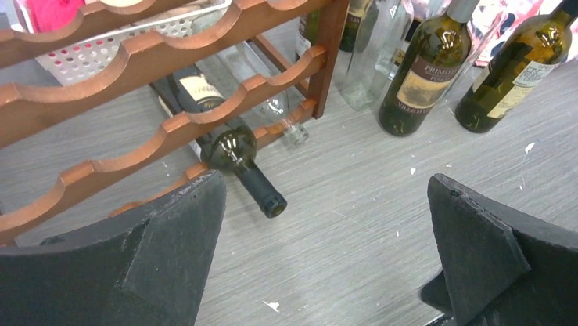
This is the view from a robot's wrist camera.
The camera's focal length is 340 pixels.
If objects are stored in an array ordered by image column, with index 0 at the left, which gets index 0: the wine bottle near (533, 52) or the labelled bottle near (227, 147)?
Options: the labelled bottle | the wine bottle
the labelled bottle
Which way would you flick the wine bottle near (533, 52), right or left from the camera's view, to shrink its gap to the labelled bottle near (227, 147)?
Options: left | right
left
If the items were numbered upward starting from the bottom of the picture, which of the wine bottle near (533, 52) or the labelled bottle near (227, 147) gets the smaller number?
Options: the labelled bottle | the wine bottle
the labelled bottle
For the quickest grab of the wine rack near (35, 106), should the gripper parked at the right or left edge of the picture be used?
Options: right | left
left
